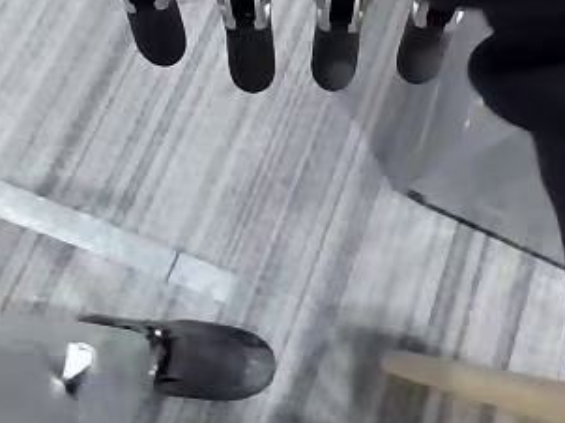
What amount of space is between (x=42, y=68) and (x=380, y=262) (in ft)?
1.277

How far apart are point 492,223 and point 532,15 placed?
1.969 ft

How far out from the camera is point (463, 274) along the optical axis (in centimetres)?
60.4

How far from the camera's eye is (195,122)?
1.933 ft

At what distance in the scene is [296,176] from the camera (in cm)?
59.5

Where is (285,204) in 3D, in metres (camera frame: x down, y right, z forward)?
(-0.008, 0.004, 0.590)

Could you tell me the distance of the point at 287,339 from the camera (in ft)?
1.879

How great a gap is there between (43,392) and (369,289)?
1.319 feet

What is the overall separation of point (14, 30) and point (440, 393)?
0.561 meters

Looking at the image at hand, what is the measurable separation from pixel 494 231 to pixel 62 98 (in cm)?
47.1

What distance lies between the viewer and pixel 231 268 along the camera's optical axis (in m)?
0.575

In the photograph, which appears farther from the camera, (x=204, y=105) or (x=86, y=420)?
(x=204, y=105)

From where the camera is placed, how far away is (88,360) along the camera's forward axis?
29.9 cm

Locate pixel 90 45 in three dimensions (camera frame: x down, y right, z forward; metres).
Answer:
(-0.168, -0.190, 0.587)

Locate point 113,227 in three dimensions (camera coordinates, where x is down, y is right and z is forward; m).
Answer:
(0.013, -0.157, 0.564)

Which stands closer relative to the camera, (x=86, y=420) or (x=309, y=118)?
(x=86, y=420)

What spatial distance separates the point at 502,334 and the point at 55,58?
1.782 feet

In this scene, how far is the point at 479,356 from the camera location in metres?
0.595

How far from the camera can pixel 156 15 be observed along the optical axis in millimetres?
167

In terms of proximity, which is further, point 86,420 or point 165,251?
point 165,251

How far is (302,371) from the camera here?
0.571 meters
